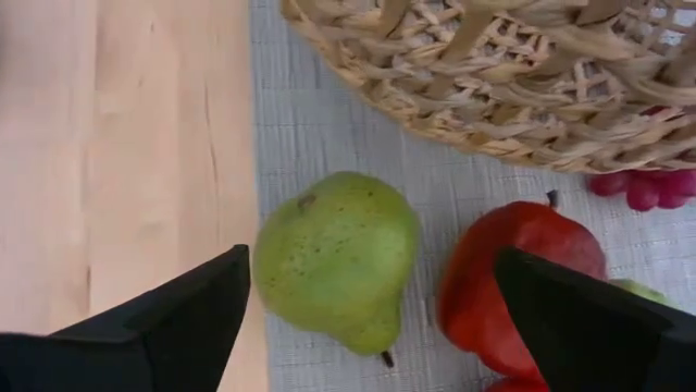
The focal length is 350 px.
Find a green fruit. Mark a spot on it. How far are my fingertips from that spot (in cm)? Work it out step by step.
Where the fingertips would meet: at (379, 258), depth ≈ 10.9 cm
Green fruit: at (337, 240), depth ≈ 13.9 cm
Ahead = object depth - fingertip depth = 13.9 - 10.9 = 3.0 cm
Right of the fingertips ≈ -1.4 cm
Down from the fingertips ≈ -0.2 cm
Total distance = √(ahead² + right² + down²) = √(3.0² + (-1.4)² + (-0.2)²) = 3.3 cm
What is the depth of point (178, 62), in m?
0.207
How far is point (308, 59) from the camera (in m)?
0.220
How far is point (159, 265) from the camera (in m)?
0.190
